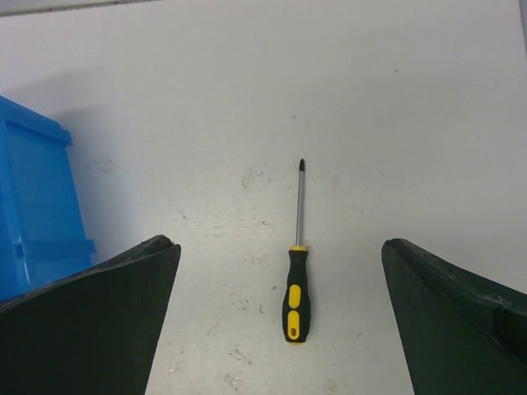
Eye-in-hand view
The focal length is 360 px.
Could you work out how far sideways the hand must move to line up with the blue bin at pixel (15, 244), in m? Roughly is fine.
Left: 0.23 m

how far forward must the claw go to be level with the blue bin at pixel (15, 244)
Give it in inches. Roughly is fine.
3 in

